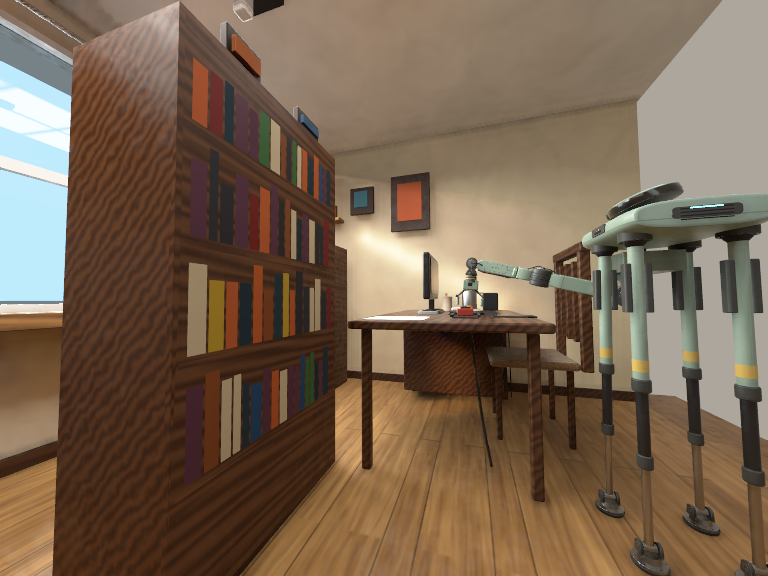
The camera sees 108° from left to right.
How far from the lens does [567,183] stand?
2.618 meters

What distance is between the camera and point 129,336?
76.2 centimetres

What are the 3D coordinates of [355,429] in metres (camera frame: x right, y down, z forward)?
(-0.196, 0.973, 1.919)

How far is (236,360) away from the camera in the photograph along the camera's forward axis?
911 mm

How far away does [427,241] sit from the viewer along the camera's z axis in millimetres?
2992

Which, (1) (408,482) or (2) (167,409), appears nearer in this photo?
(2) (167,409)

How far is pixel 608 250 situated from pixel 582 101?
221.3 centimetres

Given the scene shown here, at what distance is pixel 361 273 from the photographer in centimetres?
320.6

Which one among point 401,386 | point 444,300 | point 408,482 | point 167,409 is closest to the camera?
point 167,409

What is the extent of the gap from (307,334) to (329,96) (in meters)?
2.197

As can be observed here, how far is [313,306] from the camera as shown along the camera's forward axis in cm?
136.0

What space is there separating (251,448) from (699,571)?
1.529m

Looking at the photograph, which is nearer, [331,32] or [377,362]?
[331,32]

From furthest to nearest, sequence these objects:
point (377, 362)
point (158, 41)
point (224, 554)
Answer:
point (377, 362)
point (224, 554)
point (158, 41)

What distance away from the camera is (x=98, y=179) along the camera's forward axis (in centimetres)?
82.7

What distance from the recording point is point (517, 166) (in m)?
2.753

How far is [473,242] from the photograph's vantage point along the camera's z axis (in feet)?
9.352

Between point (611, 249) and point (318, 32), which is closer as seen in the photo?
point (611, 249)

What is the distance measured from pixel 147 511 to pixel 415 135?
3336 millimetres

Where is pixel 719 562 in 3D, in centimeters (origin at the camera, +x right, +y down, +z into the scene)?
(112.7, 92.2, 93.8)

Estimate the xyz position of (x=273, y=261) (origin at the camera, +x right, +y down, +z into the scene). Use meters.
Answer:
(-0.432, -0.104, 1.091)

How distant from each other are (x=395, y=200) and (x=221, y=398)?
258.6 cm

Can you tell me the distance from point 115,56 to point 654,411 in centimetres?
361.0
